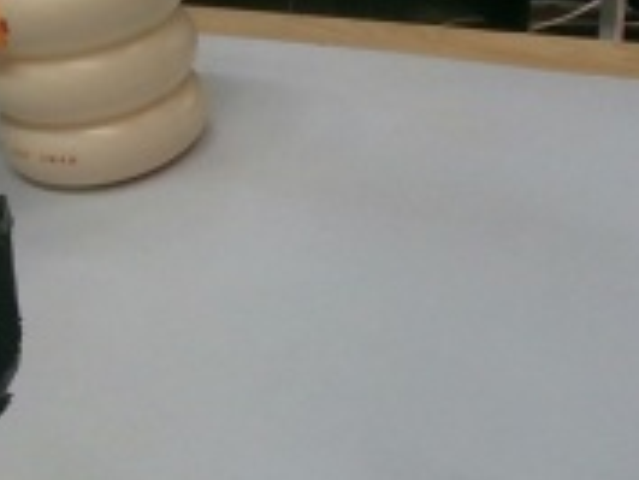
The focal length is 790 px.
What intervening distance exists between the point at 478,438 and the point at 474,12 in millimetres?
1868

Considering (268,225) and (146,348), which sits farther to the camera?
(268,225)

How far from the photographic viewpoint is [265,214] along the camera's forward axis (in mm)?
325

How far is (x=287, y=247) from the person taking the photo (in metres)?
0.305

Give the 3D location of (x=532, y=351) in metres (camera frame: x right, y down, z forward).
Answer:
(0.065, 0.034, 0.250)

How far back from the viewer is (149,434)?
0.766ft

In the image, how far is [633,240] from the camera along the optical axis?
291 millimetres

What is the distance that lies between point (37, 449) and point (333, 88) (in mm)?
255

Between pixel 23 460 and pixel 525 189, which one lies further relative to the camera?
pixel 525 189

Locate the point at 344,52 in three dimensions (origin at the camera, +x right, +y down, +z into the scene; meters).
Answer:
(0.014, -0.111, 0.461)

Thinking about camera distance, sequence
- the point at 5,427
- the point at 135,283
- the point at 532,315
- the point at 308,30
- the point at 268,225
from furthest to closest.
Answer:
1. the point at 308,30
2. the point at 268,225
3. the point at 135,283
4. the point at 532,315
5. the point at 5,427

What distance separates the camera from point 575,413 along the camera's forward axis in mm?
229

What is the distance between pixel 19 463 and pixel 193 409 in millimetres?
53

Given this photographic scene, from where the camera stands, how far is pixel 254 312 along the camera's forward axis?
27.6 centimetres

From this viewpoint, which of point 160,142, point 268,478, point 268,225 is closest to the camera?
point 268,478

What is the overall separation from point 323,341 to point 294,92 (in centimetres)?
19.8

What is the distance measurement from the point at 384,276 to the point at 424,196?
0.055 metres

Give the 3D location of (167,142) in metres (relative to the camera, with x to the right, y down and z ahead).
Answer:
(-0.069, -0.044, 0.351)

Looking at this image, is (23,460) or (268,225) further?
(268,225)

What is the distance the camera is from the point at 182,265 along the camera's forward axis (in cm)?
30.1

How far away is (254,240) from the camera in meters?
0.311

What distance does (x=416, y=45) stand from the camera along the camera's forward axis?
49.5 cm

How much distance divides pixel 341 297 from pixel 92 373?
8.8cm
